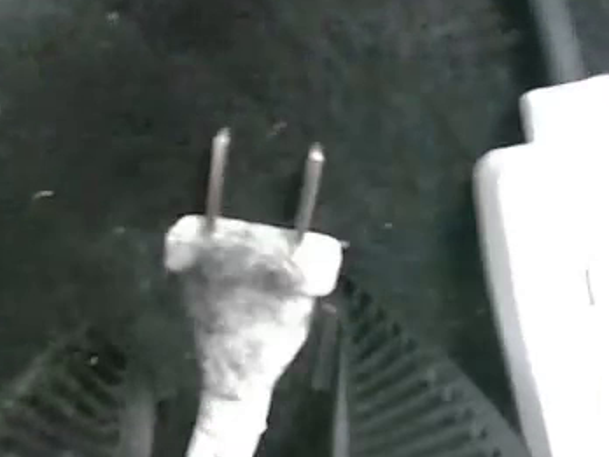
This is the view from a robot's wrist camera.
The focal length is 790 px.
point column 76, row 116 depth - 4 inches
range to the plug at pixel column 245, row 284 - 5 inches
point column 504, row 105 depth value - 5 inches
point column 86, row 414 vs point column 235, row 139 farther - point column 235, row 139
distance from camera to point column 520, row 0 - 4 inches
